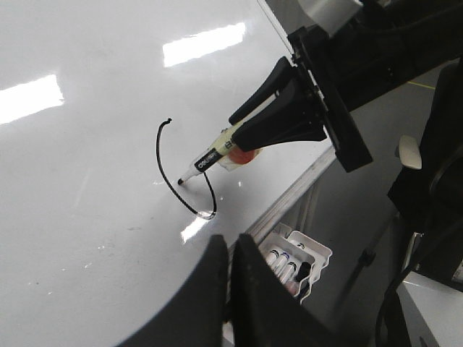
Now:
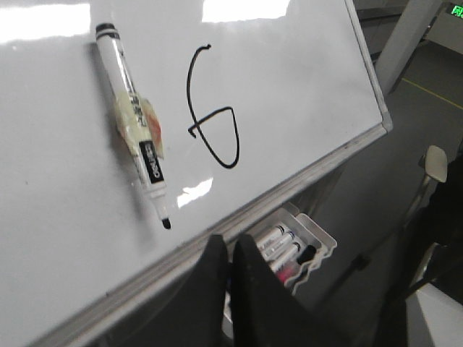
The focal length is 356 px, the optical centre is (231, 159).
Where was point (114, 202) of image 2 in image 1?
[115, 279]
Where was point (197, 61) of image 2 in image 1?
[162, 136]
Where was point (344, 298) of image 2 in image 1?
[359, 298]
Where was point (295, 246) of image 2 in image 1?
[291, 266]
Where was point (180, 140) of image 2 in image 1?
[161, 207]
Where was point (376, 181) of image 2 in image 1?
[363, 175]
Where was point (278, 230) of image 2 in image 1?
[273, 254]
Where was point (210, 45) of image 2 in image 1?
[170, 118]
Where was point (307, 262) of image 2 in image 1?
[304, 279]
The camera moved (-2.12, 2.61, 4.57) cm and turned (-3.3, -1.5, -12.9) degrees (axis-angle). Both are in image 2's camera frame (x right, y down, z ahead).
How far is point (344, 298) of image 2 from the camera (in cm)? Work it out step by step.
In image 1: (359, 298)
Lens distortion: small
Corrected for the turn = (359, 298) rotated by (3.3, 1.5, 12.9) degrees = (335, 302)
Disparity in x = 335 - 344 = -9 px, too small to triangulate
Depth by eye ≈ 130.9 cm
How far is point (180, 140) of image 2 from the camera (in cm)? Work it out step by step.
In image 1: (161, 207)
Lens distortion: small
Corrected for the turn = (161, 207) rotated by (3.3, 1.5, 12.9) degrees = (164, 171)
Disparity in y = 171 - 140 = 31 px
Pixels from centre = 171 - 159 = 12 px
Depth = (focal length × move down - pixels from centre × move ahead) / disparity = (356 × 2.61 - 12 × 4.57) / 31 = (929.16 - 54.84) / 31 = 874.32 / 31 = 28.2 cm
